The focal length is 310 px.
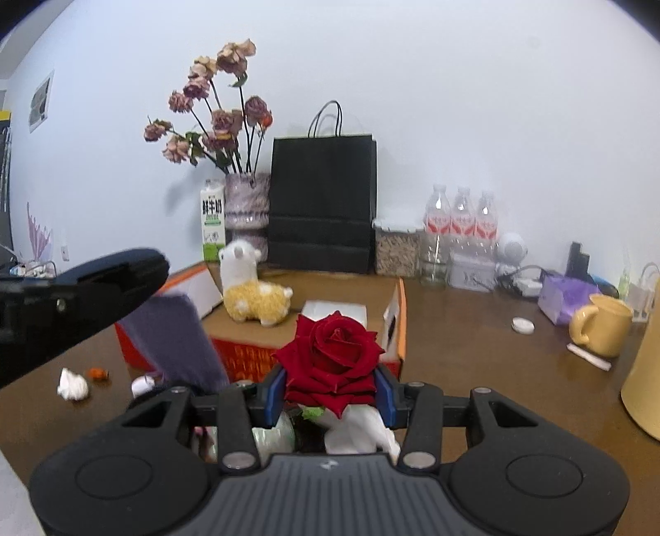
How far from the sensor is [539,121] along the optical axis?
56.4cm

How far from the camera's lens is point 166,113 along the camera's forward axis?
825 mm

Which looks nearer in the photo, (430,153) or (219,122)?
(219,122)

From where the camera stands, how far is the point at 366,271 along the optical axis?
71.5 cm

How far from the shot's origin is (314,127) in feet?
2.41

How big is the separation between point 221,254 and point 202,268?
0.253 ft

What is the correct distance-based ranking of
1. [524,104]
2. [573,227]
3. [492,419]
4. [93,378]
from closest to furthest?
[492,419], [93,378], [524,104], [573,227]

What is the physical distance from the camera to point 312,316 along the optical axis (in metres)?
0.39

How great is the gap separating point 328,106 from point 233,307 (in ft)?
1.99

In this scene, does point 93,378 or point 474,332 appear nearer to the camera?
point 93,378

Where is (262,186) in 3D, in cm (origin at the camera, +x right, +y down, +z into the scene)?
(-17.2, -28.4, 73.5)

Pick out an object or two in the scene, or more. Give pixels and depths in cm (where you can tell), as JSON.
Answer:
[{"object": "white wall", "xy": [474, 103], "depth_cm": 60.5}, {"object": "orange box", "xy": [395, 329]}]

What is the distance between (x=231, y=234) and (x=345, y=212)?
34.6 centimetres

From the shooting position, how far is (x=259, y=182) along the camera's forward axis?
72.3cm

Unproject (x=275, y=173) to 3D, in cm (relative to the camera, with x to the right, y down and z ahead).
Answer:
(-13.5, -30.3, 70.3)

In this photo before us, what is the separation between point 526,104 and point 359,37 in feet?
1.58

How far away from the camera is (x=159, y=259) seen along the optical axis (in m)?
0.15

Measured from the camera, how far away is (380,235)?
2.246 ft
